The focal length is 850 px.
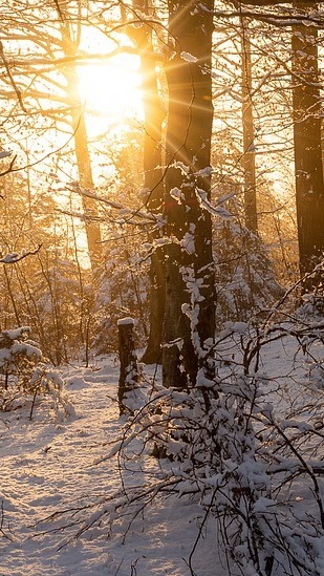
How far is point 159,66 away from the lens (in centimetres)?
505

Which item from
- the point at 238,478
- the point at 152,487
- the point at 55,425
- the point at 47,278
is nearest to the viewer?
the point at 238,478

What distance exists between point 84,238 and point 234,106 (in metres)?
4.75

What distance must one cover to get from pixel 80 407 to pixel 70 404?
0.87 metres

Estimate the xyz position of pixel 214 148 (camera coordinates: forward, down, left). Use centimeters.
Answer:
(1592, -266, -100)

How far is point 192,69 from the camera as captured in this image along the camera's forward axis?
5.22 m

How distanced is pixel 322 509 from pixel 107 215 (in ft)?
8.96

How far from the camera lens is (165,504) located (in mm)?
5413

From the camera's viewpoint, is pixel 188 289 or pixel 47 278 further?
pixel 47 278

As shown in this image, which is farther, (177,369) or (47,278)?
(47,278)

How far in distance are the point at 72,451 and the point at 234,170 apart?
29.1 feet

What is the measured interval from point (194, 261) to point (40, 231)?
7.82m

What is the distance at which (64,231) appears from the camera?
13897 mm

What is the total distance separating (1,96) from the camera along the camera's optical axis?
526 cm

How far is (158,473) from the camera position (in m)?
5.29

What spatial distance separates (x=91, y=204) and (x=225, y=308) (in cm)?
279

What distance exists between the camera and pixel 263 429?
449 cm

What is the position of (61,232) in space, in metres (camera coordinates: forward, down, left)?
(14.17, -0.95, 1.69)

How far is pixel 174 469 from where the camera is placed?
496 cm

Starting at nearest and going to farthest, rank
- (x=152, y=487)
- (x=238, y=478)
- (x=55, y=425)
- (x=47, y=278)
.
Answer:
(x=238, y=478) < (x=152, y=487) < (x=55, y=425) < (x=47, y=278)

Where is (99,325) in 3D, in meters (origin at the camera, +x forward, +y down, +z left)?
(13.67, 0.57, 1.01)

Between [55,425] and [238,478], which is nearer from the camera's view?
[238,478]

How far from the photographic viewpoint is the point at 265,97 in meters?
11.6
